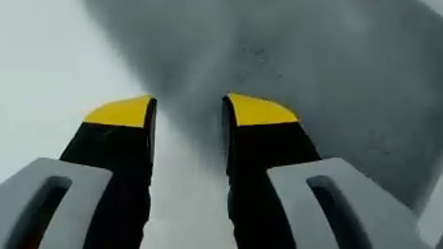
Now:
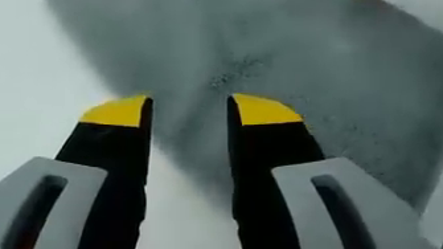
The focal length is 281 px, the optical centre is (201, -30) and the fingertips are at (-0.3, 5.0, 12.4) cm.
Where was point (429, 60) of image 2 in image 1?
[435, 46]
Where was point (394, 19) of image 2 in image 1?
[403, 2]
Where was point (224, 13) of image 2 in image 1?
out of view
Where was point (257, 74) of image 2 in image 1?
[268, 50]
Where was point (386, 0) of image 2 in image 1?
out of view
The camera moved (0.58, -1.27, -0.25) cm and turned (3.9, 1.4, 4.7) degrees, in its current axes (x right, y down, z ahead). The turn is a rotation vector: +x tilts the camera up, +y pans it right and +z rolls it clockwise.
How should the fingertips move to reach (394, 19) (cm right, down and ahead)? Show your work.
Same point in image 1: (403, 2)
Lens distortion: too large to triangulate
Depth by eye ~ 21.2 cm
Right of the camera ~ 17.8 cm
Down from the camera ~ 4.5 cm
From the fingertips = (right, down, depth) - fingertips = (17.8, 4.5, 21.2) - (-0.3, 5.0, 12.4) = (18.1, -0.5, 8.8) cm
Would the fingertips close on that exact spot? no
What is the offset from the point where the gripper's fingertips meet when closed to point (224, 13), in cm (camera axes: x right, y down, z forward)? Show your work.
Same point in image 1: out of view, so can't triangulate
Depth by eye ~ 22.8 cm
Right of the camera = (x - centre x) * depth / focal length = (224 - 201) * 22.8 / 281 = 1.9 cm
Down from the camera = (y - centre y) * depth / focal length = (13 - (-30)) * 22.8 / 281 = 3.5 cm
From the fingertips = (right, down, depth) - fingertips = (1.9, 3.5, 22.8) - (-0.3, 5.0, 12.4) = (2.2, -1.5, 10.4) cm
Would the fingertips close on that exact spot? no
